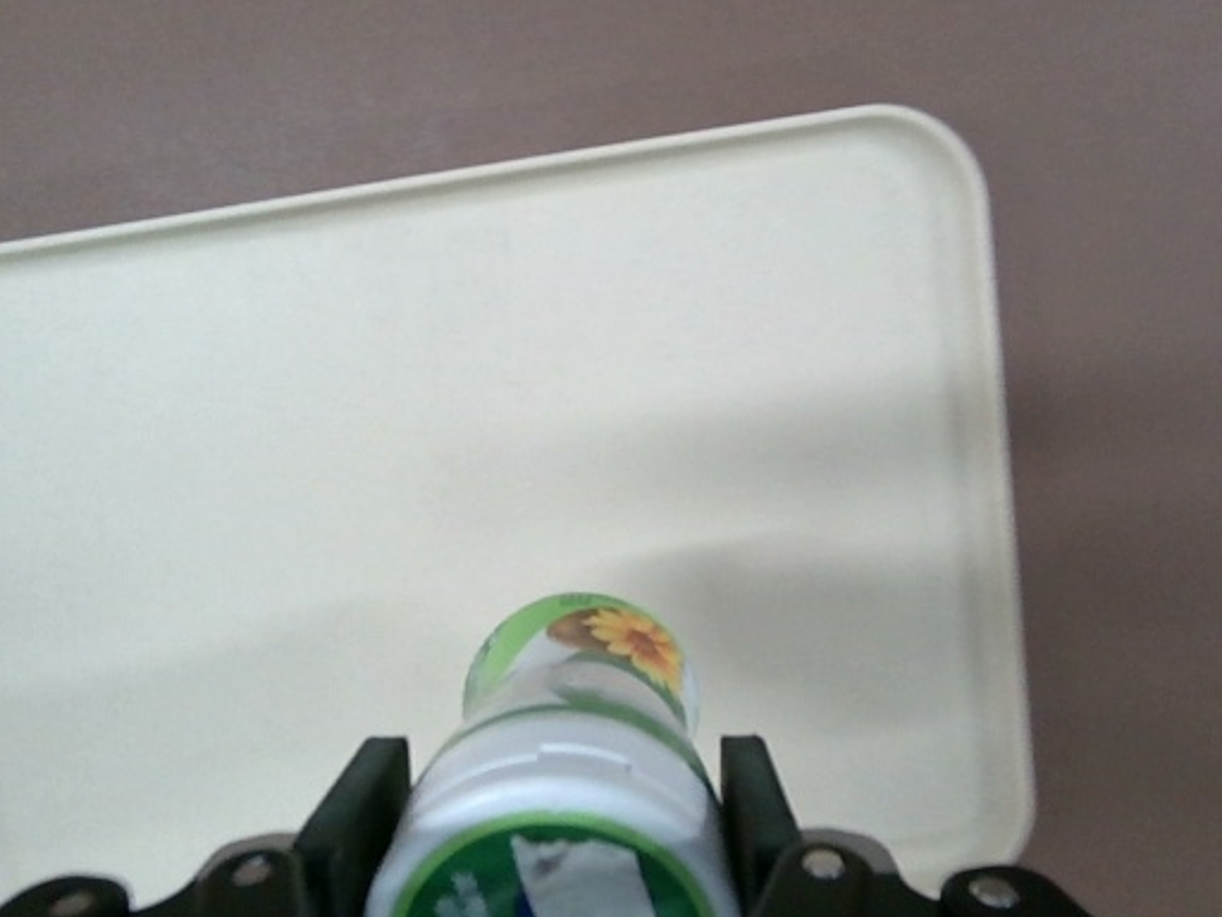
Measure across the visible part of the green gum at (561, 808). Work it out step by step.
True size ≈ 4.3 cm
Opposite edges: (406, 808), (717, 808)
Size in the image = 717 − 406 = 311 px
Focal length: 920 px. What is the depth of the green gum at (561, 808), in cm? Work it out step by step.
Distance from the camera = focal length × true size ÷ size in the image = 920 × 4.3 ÷ 311 = 12.7 cm
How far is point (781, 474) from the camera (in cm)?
30.5
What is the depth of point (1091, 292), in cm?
29.6
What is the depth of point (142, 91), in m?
0.28
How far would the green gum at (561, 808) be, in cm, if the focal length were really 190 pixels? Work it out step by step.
Distance from the camera = focal length × true size ÷ size in the image = 190 × 4.3 ÷ 311 = 2.6 cm
